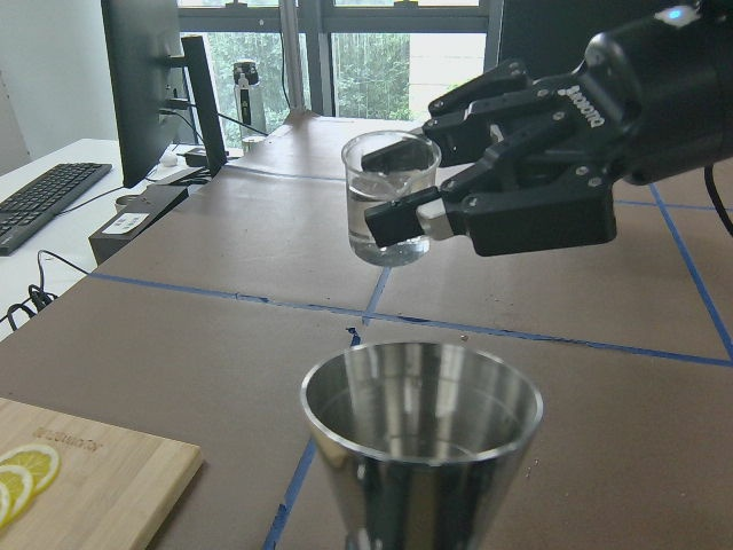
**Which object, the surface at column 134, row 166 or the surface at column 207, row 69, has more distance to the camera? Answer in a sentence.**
When the surface at column 134, row 166 and the surface at column 207, row 69 are compared by camera distance, the farther is the surface at column 207, row 69.

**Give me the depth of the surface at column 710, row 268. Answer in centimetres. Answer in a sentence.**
The z-distance from the camera to the surface at column 710, row 268 is 71.3 cm.

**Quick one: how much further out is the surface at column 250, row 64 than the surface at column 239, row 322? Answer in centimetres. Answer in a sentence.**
Taking the surface at column 239, row 322 as the reference, the surface at column 250, row 64 is farther away by 67.0 cm.

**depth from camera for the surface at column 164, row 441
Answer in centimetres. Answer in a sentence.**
The surface at column 164, row 441 appears at a camera distance of 46.3 cm.

